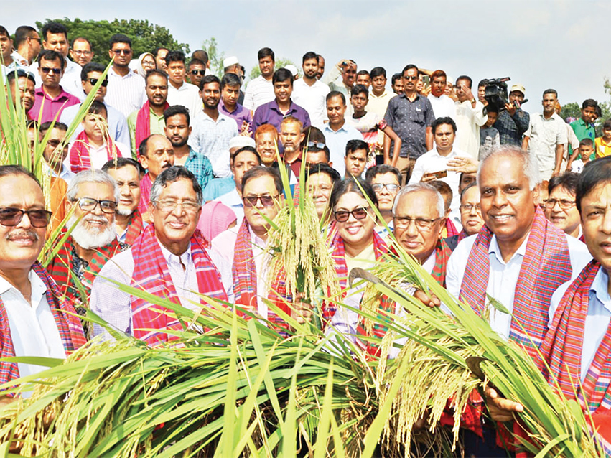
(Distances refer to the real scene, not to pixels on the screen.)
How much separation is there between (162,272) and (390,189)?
2623 mm

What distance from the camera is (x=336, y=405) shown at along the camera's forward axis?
2.20 m

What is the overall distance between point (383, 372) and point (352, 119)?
7760 millimetres

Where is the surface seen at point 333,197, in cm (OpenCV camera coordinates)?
(20, -22, 433)

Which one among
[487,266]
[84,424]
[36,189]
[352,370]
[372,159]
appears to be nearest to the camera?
[84,424]

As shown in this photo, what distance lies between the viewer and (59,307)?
2.91m

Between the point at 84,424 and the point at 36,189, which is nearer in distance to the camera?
the point at 84,424

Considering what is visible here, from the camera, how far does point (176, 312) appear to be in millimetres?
2256

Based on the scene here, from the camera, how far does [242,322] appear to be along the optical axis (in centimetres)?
228

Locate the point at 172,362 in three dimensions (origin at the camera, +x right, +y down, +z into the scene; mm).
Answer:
(-450, 454, 2074)

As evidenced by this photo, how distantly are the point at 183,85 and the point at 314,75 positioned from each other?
2059mm

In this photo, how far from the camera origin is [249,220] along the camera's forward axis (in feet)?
13.8

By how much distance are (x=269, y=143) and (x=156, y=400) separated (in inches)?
182

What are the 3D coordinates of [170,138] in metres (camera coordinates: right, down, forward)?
(-1.50, -1.00, 6.81)

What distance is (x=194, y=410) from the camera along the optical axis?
197 centimetres

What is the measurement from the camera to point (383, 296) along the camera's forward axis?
254 cm

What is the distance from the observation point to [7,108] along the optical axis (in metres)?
3.28

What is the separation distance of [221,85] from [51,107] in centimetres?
265

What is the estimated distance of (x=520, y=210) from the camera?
332 centimetres

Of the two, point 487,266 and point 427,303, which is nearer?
point 427,303

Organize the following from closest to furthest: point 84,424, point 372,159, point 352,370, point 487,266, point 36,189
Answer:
point 84,424 < point 352,370 < point 36,189 < point 487,266 < point 372,159

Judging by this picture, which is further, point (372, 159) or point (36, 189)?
point (372, 159)

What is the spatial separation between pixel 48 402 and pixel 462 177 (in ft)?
18.1
